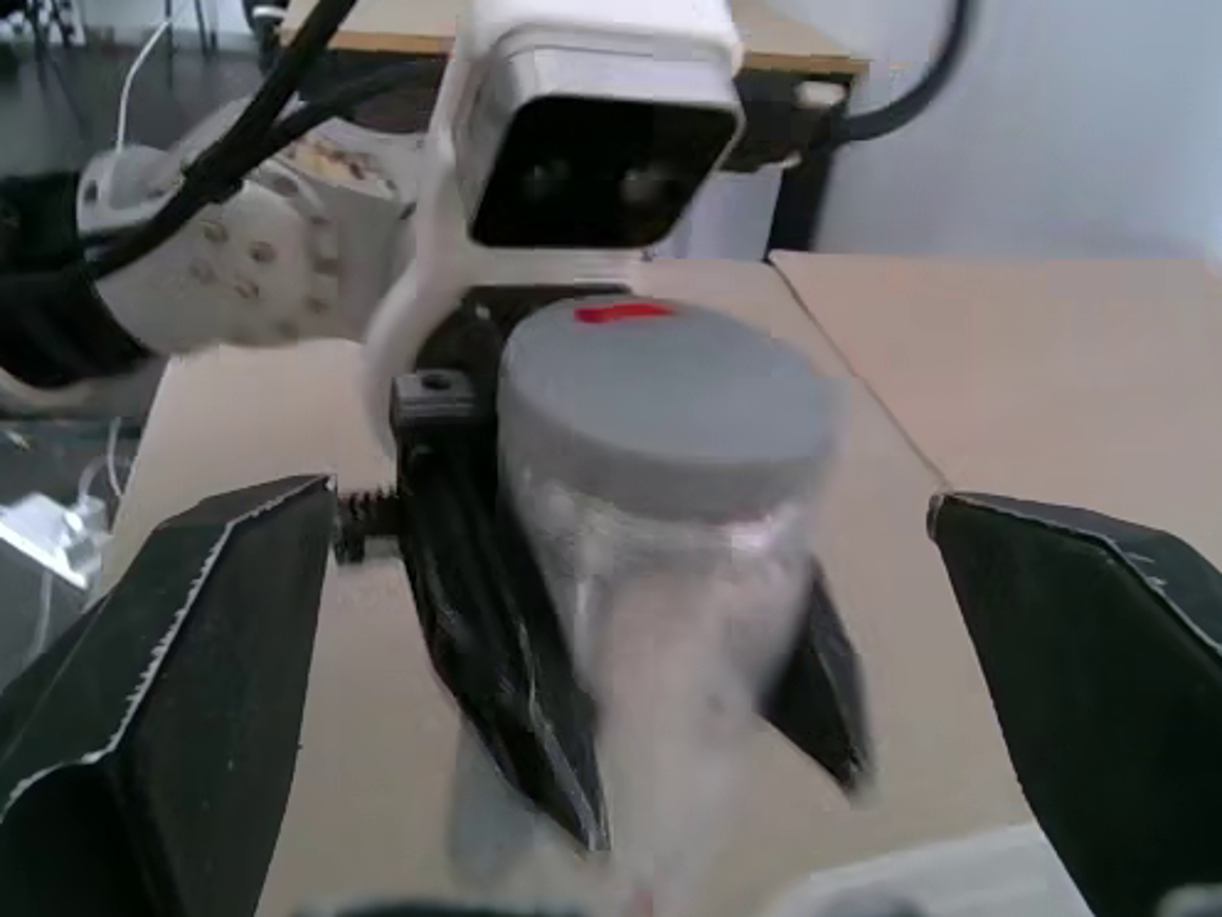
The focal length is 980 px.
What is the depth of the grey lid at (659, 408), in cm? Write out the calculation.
True span ≈ 4.5 cm
Opposite edges: (503, 369), (831, 451)
Apparent span = sqrt((831 - 503)^2 + (451 - 369)^2) = 338 px
Depth = focal length * true span / apparent span = 980 * 4.5 / 338 = 13.0 cm
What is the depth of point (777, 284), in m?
0.684
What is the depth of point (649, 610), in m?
0.117
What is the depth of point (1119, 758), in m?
0.074
